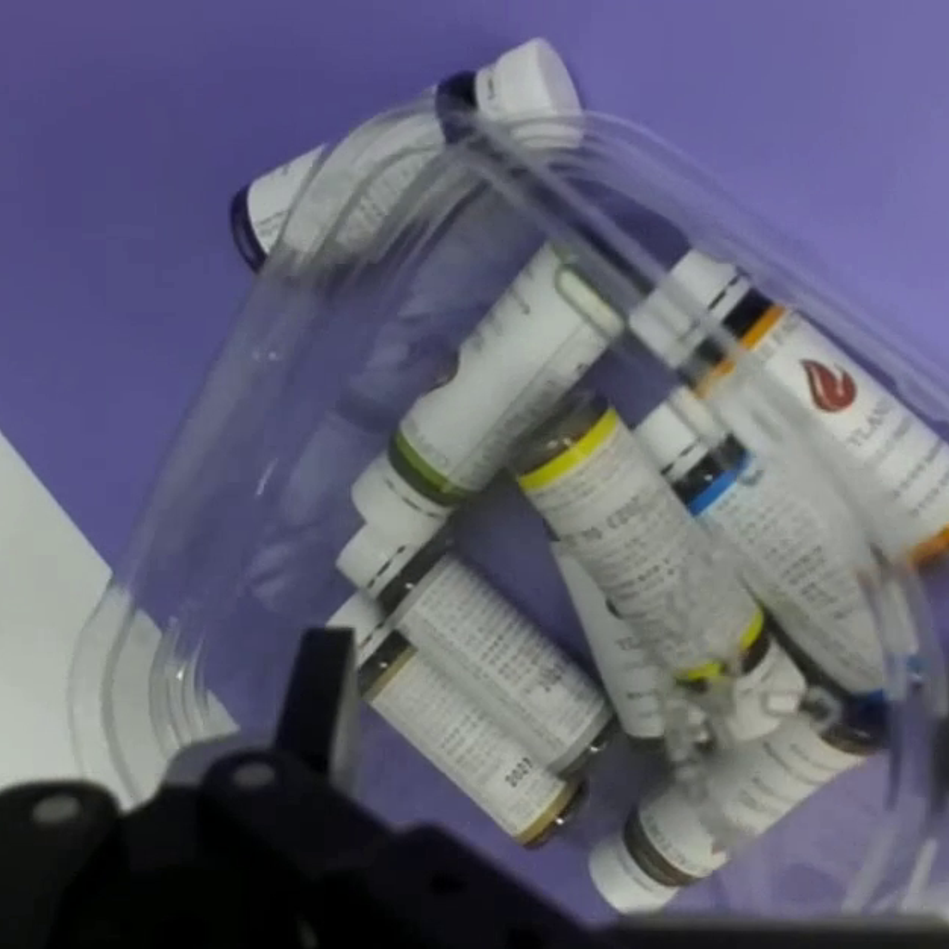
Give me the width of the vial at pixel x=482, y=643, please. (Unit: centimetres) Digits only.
2.4

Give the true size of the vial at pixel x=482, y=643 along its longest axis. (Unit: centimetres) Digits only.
7.7

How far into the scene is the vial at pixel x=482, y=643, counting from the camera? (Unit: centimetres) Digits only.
26.6

